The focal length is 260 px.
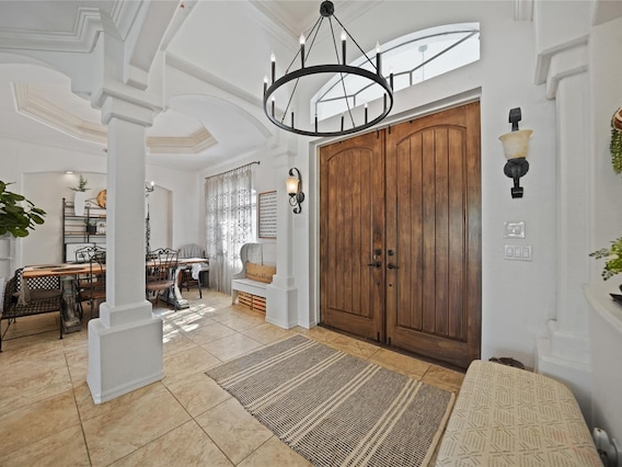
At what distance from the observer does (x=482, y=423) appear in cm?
104

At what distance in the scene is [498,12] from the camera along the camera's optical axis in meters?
2.04

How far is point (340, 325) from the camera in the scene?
3238 mm

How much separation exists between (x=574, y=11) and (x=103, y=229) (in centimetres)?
719

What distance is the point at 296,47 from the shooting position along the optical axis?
10.3 feet

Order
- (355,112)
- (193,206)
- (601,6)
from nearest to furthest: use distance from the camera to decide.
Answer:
(601,6) → (355,112) → (193,206)

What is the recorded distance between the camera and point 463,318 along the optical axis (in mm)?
2320

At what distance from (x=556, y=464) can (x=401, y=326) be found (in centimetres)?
187

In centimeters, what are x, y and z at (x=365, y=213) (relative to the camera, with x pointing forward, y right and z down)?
(295, 62, -23)

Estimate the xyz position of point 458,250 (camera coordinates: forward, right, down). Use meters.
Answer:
(2.34, 1.34, 0.15)

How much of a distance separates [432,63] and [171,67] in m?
2.53

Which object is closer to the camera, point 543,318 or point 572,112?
point 572,112

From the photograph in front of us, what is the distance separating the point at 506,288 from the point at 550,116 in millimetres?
1296

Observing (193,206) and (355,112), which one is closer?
(355,112)

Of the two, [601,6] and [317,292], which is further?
[317,292]

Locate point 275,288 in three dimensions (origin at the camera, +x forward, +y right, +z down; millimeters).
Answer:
(3519, -494, 763)

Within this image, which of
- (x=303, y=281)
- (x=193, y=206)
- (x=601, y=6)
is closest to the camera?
(x=601, y=6)

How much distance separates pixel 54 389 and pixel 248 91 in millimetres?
3313

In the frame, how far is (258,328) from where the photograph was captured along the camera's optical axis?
3385 millimetres

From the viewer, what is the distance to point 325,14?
60.7 inches

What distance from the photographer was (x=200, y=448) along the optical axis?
4.90 ft

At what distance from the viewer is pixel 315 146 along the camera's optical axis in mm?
3383

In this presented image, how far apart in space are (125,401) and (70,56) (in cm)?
270
